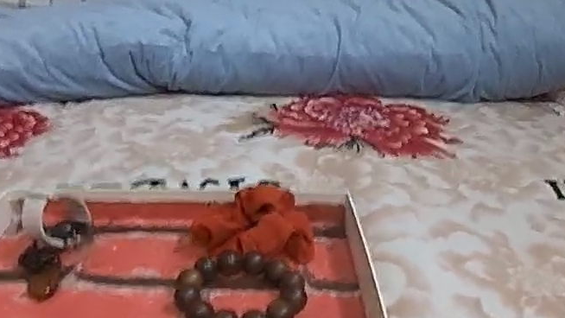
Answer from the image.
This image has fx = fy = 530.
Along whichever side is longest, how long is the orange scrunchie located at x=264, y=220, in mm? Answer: That's around 93 millimeters.
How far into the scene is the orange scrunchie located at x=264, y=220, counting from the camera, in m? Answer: Roughly 0.433 meters.
